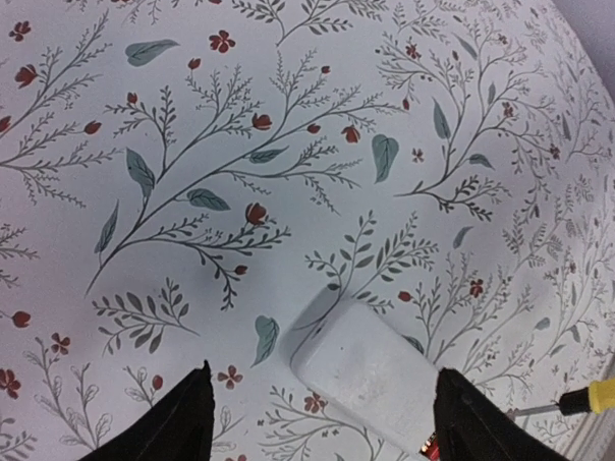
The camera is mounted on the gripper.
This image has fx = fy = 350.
> which direction should the robot hand go, and how much, to face the screwdriver located at x=594, y=402 straight on
right by 0.134 m; down by 0.048 m
> At what distance from the camera does the screwdriver located at x=594, y=402 appear?
0.118 m
